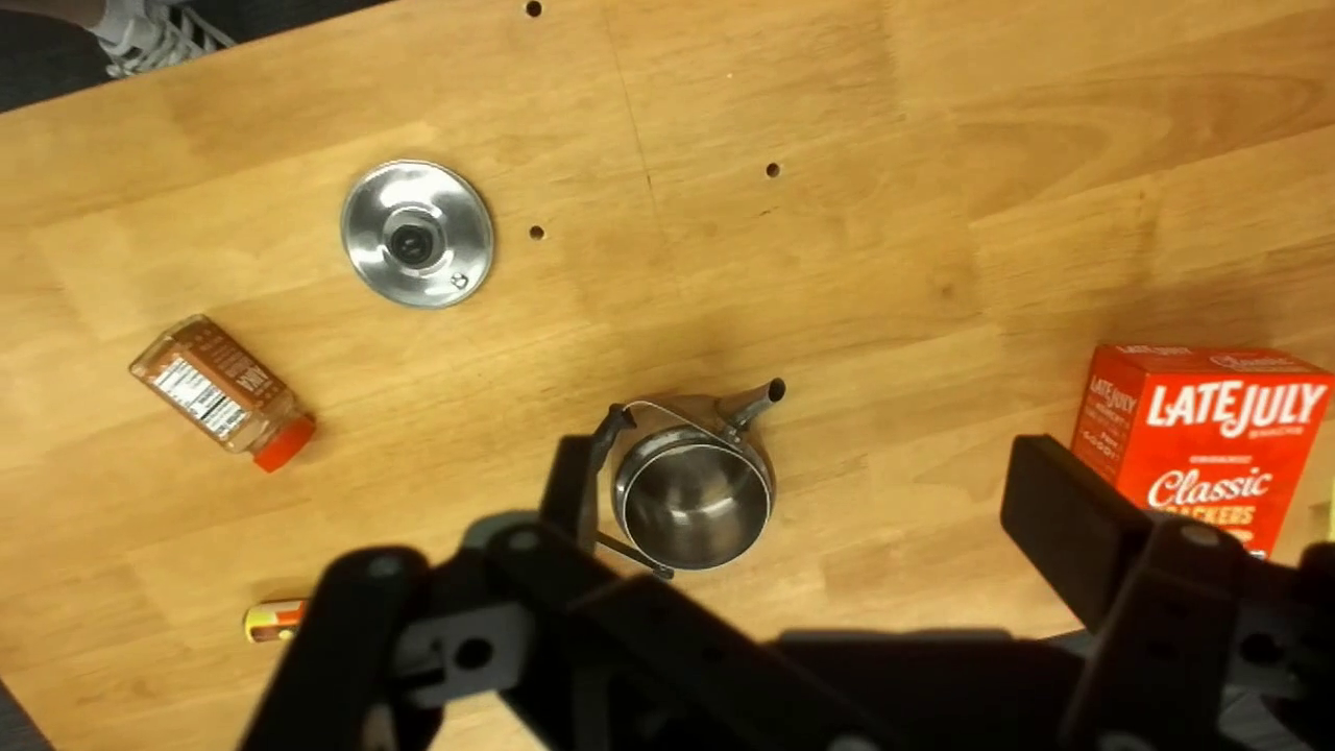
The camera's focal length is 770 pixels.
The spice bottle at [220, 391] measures 6cm across.
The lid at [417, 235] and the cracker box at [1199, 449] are 54cm apart.
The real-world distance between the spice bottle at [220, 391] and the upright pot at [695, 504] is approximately 32cm.
